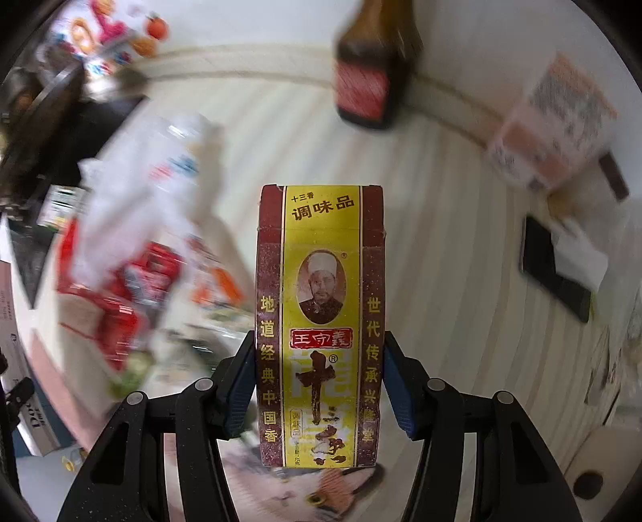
The camera sees the surface at (348, 161) at a depth of 21.7 centimetres.
Going straight from the surface at (338, 227) to the surface at (315, 326) covers 4.4 centimetres.
In camera coordinates, the surface at (315, 326) has a depth of 10.5 centimetres.
